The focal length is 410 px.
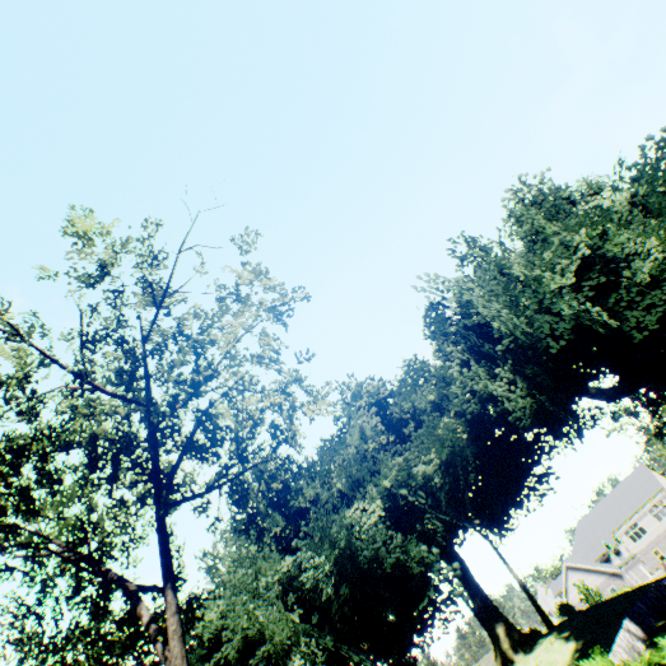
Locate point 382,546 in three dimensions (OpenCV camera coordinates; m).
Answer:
(3.32, 14.24, 28.20)

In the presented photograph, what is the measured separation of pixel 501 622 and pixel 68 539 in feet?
130

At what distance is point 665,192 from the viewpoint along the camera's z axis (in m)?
21.9

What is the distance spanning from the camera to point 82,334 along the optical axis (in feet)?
45.8

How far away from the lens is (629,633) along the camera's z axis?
24742mm

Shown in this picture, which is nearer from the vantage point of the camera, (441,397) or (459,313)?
(459,313)

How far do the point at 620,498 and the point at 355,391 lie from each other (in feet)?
163

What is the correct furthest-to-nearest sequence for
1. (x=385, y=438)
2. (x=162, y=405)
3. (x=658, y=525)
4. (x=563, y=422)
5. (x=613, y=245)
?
1. (x=658, y=525)
2. (x=385, y=438)
3. (x=563, y=422)
4. (x=613, y=245)
5. (x=162, y=405)

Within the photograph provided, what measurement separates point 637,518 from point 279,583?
60.0 metres

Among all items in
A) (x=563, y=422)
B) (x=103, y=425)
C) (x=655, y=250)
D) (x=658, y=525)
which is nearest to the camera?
(x=103, y=425)

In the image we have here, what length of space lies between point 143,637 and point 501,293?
23.4m

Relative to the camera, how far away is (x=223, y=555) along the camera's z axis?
124ft

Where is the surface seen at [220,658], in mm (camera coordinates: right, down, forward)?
(-7353, 21312, 27926)

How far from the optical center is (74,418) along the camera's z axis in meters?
14.1

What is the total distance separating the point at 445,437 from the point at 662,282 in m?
21.3

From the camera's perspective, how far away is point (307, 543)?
28861mm

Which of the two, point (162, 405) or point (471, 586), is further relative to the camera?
point (471, 586)

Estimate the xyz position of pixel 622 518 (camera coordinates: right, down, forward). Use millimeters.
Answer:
(44800, 28644, 65734)

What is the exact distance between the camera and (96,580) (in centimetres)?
1385

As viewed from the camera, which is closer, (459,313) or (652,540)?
(459,313)

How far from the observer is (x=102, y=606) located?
15844mm

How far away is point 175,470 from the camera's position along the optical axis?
53.1 feet

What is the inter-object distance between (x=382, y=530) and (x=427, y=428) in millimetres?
11387
